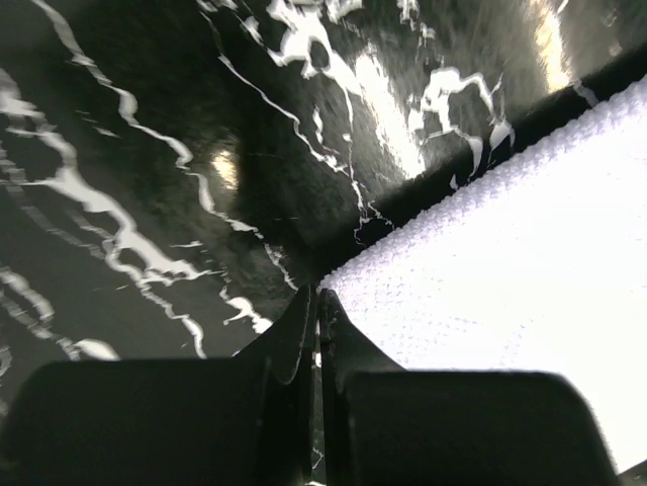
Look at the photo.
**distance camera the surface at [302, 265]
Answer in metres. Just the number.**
0.168

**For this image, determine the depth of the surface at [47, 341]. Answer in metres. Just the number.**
0.174

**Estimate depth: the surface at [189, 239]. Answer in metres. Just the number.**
0.157

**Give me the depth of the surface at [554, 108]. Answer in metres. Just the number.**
0.147

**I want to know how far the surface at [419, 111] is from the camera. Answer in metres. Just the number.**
0.142

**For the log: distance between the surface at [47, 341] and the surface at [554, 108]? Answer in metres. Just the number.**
0.232

